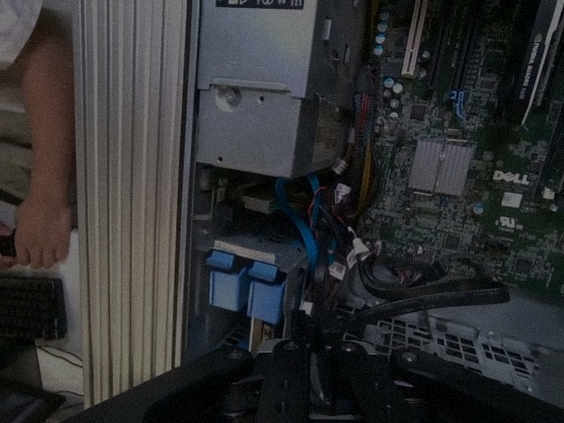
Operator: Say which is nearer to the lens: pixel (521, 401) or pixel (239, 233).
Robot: pixel (521, 401)
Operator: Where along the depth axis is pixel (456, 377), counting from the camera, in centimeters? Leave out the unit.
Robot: 9.5
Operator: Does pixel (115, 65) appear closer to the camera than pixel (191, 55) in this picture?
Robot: No.
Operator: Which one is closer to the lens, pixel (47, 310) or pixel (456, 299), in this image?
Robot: pixel (456, 299)
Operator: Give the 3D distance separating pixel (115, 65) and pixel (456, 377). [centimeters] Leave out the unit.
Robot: 46.4
